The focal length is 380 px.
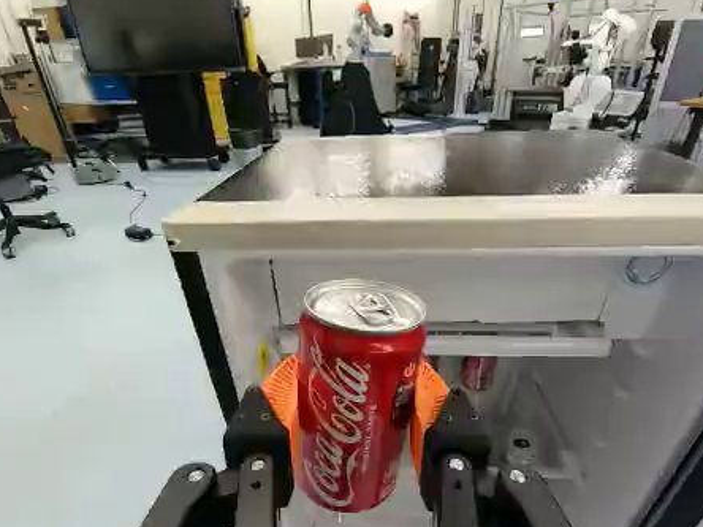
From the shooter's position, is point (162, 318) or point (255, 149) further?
point (255, 149)

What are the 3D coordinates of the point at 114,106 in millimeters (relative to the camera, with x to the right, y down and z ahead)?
(-3027, -1980, 5169)

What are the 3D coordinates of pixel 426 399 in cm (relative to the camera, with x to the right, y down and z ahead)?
(3.3, 5.9, 15.8)

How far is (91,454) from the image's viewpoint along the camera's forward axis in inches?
37.75

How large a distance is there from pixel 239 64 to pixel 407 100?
5329mm

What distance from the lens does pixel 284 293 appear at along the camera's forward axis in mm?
324

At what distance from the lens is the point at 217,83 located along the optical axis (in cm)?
482.4

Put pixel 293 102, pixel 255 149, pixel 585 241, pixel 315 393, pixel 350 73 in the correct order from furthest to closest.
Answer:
pixel 293 102 > pixel 350 73 > pixel 255 149 > pixel 585 241 > pixel 315 393

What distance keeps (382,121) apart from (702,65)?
377.8 cm

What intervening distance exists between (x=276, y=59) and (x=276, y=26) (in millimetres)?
461

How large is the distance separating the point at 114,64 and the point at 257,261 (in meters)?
4.455

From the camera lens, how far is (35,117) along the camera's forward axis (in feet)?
15.167

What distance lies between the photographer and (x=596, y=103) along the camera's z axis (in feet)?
8.063

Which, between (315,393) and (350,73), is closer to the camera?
(315,393)

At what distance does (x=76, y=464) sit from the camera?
0.932 meters

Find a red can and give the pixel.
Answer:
(353, 443)

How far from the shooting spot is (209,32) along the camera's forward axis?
355.0 cm

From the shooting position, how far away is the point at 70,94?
15.720ft
